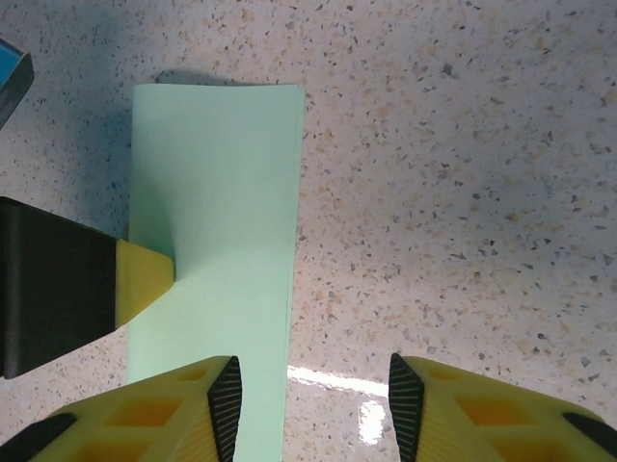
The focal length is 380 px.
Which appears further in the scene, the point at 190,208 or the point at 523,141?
the point at 190,208

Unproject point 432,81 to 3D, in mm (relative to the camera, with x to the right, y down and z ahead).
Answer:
(45, -57, 139)

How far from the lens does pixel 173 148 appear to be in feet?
0.653

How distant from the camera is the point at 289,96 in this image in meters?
0.166

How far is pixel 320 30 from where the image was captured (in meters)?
0.158

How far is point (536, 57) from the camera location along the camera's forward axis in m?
0.124

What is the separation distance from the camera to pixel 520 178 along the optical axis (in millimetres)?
129

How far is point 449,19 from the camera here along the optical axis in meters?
0.135

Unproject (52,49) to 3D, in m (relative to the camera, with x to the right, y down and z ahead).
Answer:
(-0.166, -0.120, 0.241)

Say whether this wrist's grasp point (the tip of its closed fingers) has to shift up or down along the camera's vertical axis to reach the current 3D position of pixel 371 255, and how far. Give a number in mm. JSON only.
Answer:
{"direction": "up", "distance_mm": 26}

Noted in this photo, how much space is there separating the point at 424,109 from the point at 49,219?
5.55 inches

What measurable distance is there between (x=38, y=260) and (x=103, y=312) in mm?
29

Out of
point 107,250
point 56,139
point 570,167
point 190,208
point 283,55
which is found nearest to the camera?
point 570,167

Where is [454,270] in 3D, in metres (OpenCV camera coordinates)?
(0.054, 0.013, 0.140)

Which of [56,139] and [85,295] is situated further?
[56,139]

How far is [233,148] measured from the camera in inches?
7.15

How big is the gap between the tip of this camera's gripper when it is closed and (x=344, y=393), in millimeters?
80

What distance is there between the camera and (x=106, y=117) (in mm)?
222

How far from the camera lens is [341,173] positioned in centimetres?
15.8

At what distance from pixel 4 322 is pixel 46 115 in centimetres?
18.1

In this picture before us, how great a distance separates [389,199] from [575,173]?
0.062 meters

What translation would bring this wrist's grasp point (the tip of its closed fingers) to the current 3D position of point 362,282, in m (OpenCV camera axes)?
(0.020, -0.015, 0.064)

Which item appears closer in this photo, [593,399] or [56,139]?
[593,399]

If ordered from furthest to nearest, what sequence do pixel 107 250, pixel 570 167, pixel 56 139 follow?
pixel 56 139
pixel 107 250
pixel 570 167

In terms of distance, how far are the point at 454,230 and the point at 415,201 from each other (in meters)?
0.018

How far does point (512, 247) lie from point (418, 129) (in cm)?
5.5

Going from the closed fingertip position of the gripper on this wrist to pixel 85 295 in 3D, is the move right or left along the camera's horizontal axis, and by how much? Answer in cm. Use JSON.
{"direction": "left", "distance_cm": 8.4}
